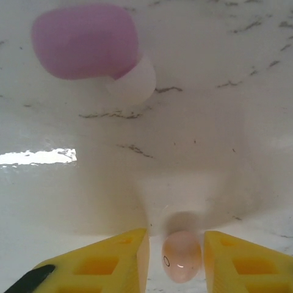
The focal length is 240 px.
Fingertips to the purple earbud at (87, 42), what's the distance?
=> about 7.6 cm
